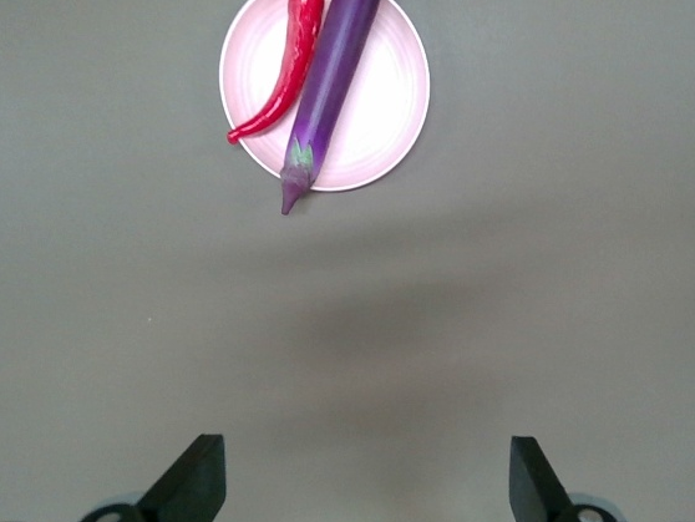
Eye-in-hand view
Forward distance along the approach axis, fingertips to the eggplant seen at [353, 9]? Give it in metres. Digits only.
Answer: 0.280
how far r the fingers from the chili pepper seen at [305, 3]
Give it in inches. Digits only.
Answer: 16.1
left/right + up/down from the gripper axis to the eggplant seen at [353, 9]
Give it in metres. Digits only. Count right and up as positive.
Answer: -0.031, 0.262
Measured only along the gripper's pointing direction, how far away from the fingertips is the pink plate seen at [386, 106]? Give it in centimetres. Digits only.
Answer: 33.1
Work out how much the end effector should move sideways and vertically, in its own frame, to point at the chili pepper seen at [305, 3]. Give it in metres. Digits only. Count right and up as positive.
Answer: -0.075, 0.274
